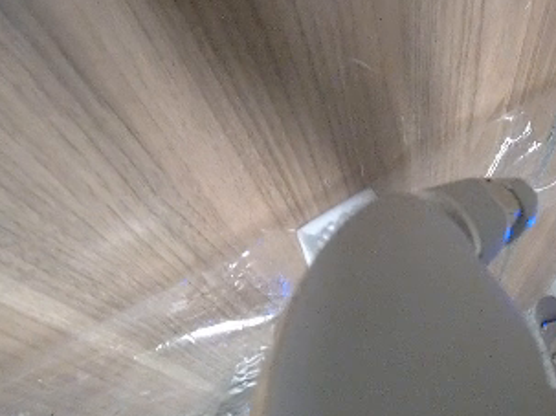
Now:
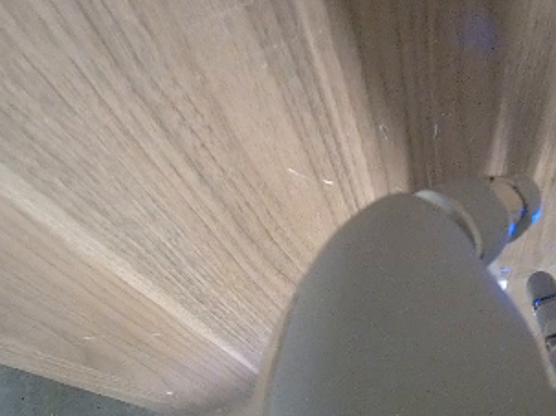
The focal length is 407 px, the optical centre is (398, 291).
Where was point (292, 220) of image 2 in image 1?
[254, 240]
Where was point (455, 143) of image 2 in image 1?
[367, 141]
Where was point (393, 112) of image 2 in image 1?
[318, 131]
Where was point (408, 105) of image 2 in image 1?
[327, 123]
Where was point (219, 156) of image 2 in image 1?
[192, 205]
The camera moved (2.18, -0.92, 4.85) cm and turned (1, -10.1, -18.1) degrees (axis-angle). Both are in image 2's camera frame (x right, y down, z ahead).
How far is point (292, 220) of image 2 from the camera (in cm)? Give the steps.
Match in image 1: (254, 240)
Lens distortion: small, but non-square pixels can throw off triangulation
Depth ≈ 19.7 cm
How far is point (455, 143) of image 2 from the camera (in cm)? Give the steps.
Match in image 1: (367, 141)
Lens distortion: small, but non-square pixels can throw off triangulation
Depth ≈ 18.3 cm
